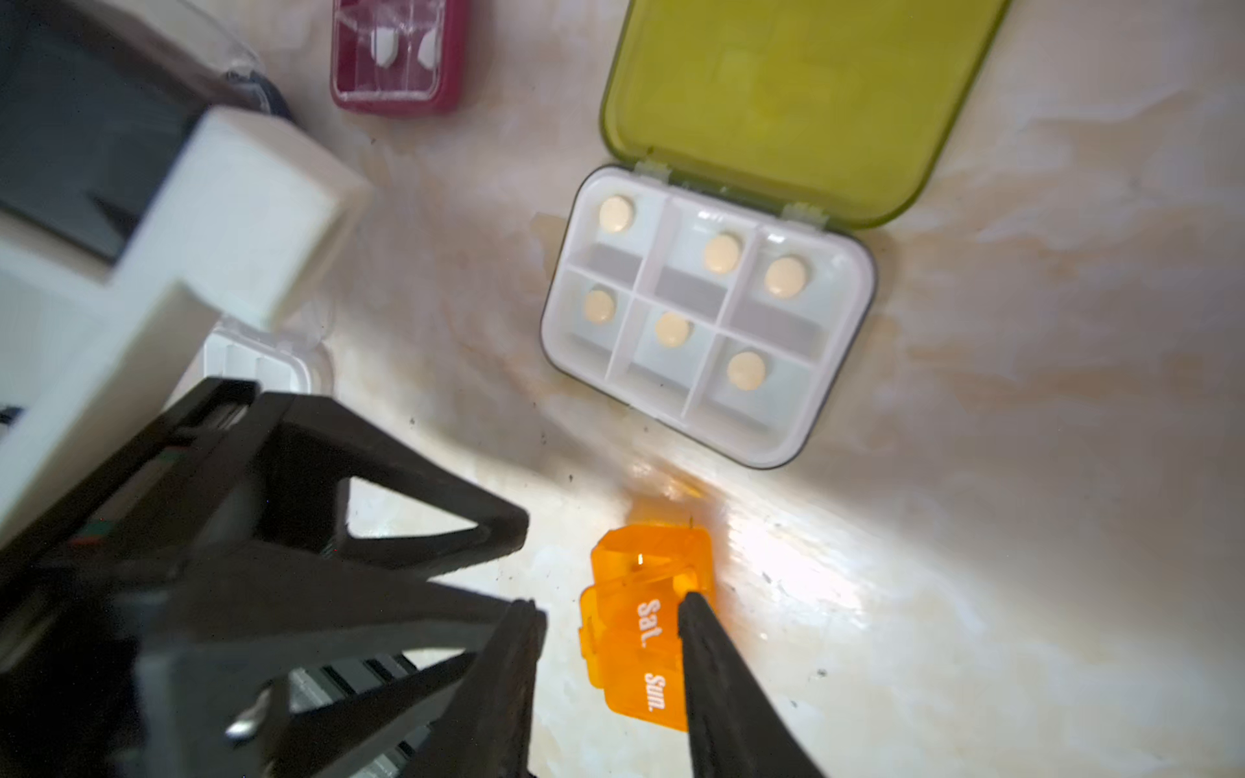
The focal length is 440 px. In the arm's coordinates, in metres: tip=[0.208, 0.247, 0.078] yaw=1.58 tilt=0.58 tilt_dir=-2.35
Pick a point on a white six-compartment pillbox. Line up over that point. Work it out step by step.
White six-compartment pillbox: pixel (707, 316)
Going straight down, the gripper lands at: (689, 525)
Error right in the image ≈ 0.005 m
Error up in the image ≈ 0.067 m
Image right, in the arm's axes = (cos(yaw), sin(yaw)) = (cos(1.58), sin(1.58)) = (-0.009, 1.000)
Image up, in the arm's axes = (-sin(yaw), cos(yaw)) = (-1.000, -0.009)
Move = error right × image right + error up × image up = 0.005 × (-0.009, 1.000) + 0.067 × (-1.000, -0.009) = (-0.067, 0.004) m
New position = tip + move = (0.208, 0.247) + (-0.067, 0.004) = (0.141, 0.251) m
Length of the move = √((-0.067)² + 0.004²) = 0.067 m
Lined up before moving (within 0.02 m)? 0.067 ≥ 0.02, so no
